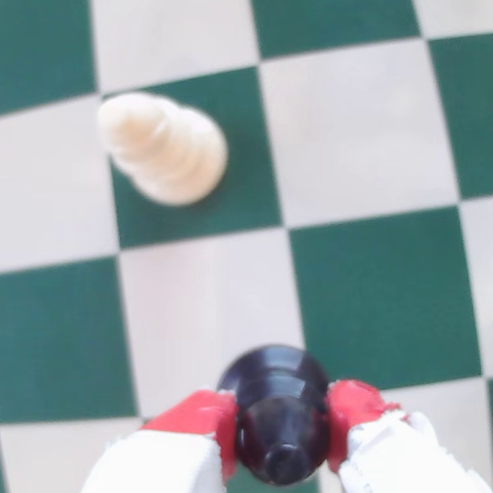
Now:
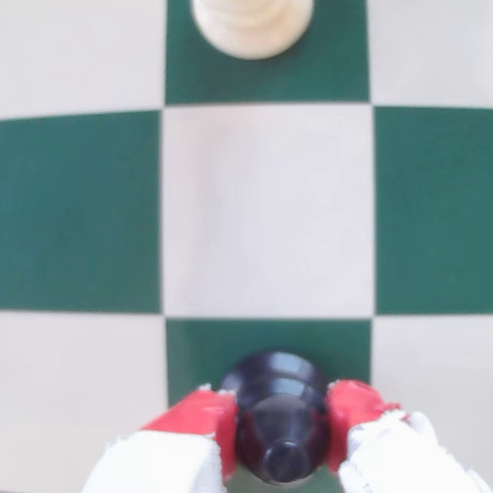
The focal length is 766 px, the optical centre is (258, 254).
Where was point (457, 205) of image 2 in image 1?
[368, 301]
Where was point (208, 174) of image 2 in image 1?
[161, 302]
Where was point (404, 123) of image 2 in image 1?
[315, 239]
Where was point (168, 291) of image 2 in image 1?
[142, 397]
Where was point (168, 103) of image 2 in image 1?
[123, 248]
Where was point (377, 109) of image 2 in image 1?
[291, 230]
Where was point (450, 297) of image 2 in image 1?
[372, 378]
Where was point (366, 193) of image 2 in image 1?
[289, 302]
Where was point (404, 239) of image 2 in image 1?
[326, 336]
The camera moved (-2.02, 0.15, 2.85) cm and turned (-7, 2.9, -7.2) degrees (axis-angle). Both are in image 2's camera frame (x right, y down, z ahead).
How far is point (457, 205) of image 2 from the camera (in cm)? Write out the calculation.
Same point in image 1: (368, 301)
Lens distortion: too large to triangulate
Depth by eye ≈ 13.0 cm
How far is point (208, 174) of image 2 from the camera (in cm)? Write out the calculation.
Same point in image 1: (161, 302)
Lens distortion: small
With the camera's turn undone = (161, 302) rotated by (7, -2.9, 7.2) degrees = (122, 193)
Disparity in x = 122 - 208 = -86 px
Pixels from centre = 122 - 258 = -136 px
Depth = (focal length · move right - pixels from centre · move ahead) / disparity = (766 · (-2.02) - (-136) · 2.85) / (-86) = (-1547.32 - (-387.6)) / (-86) = -1159.72 / (-86) = 13.5 cm
